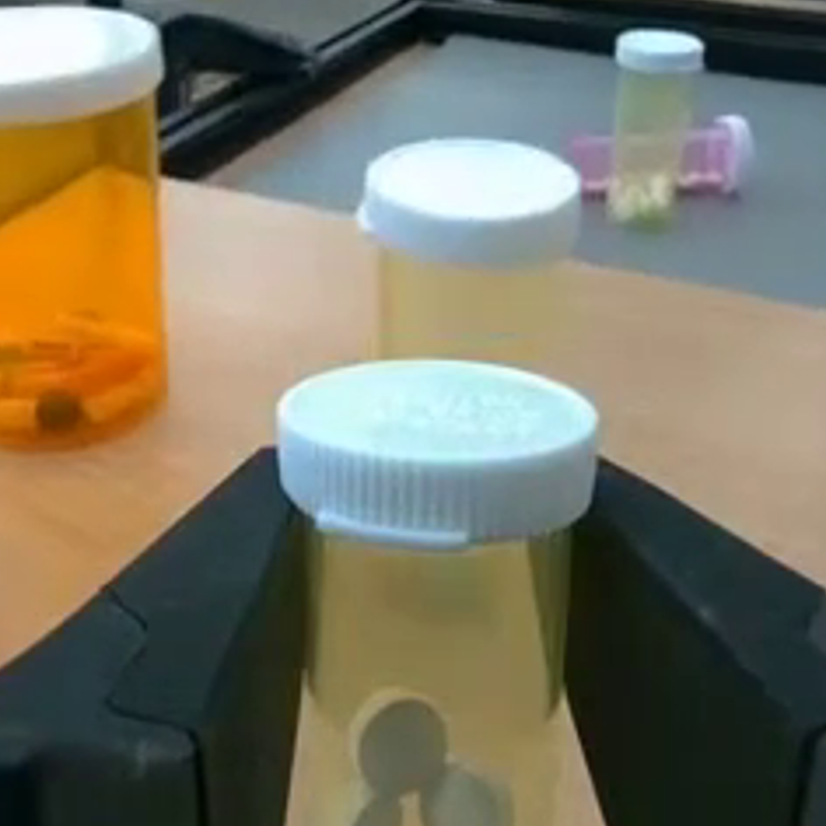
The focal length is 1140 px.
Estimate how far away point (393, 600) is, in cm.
8.2
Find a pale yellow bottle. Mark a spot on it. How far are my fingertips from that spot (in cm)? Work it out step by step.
Where the fingertips would meet: at (429, 498), depth ≈ 11.0 cm
Pale yellow bottle: at (428, 614), depth ≈ 8.2 cm
Ahead = object depth - fingertip depth = 8.2 - 11.0 = -2.8 cm
Right of the fingertips ≈ -0.3 cm
Down from the fingertips ≈ 0.4 cm
Total distance = sqrt(ahead^2 + right^2 + down^2) = sqrt((-2.8)^2 + (-0.3)^2 + 0.4^2) = 2.8 cm
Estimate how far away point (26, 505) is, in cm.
18.6
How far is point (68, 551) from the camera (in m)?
0.18
